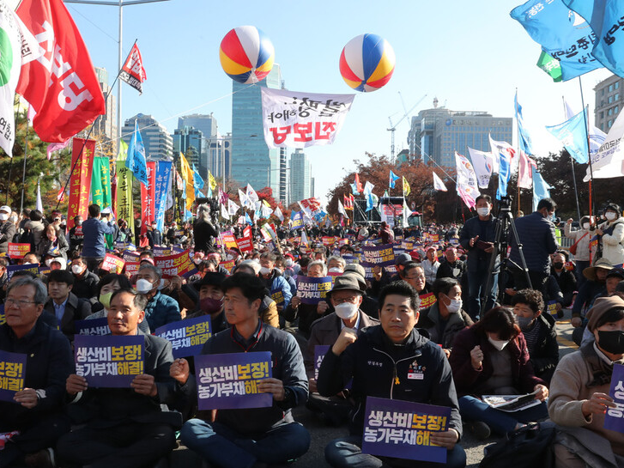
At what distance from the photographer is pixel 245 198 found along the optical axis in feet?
102

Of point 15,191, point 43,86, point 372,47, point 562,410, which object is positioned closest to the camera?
point 562,410

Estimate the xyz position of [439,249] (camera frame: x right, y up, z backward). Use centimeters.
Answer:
(340, -41, -1664)

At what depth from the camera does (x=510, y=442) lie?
3.77 m

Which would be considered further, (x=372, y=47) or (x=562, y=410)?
(x=372, y=47)

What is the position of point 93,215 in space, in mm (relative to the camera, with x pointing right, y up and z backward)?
(-3785, 328, -10546)

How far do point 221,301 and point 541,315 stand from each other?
3.05 meters

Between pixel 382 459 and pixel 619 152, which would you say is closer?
pixel 382 459

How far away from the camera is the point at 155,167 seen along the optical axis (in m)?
20.2

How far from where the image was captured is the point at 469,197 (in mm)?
23976

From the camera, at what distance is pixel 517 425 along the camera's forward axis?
4808 mm

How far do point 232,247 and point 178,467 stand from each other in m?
10.9

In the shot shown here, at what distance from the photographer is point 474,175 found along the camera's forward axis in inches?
944

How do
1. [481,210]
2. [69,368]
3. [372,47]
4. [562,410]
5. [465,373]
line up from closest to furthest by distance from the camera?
[562,410] → [69,368] → [465,373] → [481,210] → [372,47]

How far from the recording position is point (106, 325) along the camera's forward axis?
5069 mm

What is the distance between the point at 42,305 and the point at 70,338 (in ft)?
7.51

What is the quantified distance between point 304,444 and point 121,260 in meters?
6.33

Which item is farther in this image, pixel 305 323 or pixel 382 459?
pixel 305 323

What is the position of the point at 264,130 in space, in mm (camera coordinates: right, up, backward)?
(-802, 1745, -10399)

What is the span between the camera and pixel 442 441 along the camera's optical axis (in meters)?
3.48

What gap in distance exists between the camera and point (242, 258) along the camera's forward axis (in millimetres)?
13842

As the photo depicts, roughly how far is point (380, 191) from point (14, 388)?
5249cm

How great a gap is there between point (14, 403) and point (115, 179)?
17.3 metres
